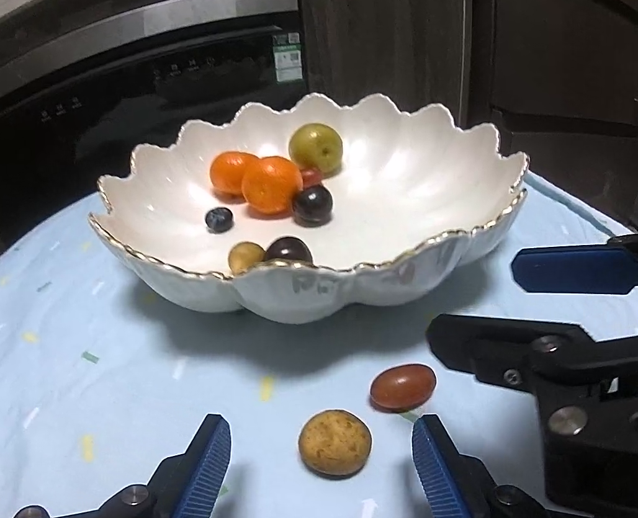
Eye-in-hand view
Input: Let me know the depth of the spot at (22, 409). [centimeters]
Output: About 15.8 cm.
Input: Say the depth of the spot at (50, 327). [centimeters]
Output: About 21.4 cm.
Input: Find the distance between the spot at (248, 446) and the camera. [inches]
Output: About 5.7 in.
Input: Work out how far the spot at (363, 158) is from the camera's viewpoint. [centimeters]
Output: About 34.6 cm.
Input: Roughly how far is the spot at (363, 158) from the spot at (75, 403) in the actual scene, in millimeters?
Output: About 301 mm.
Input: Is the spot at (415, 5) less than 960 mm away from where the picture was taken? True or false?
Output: True.
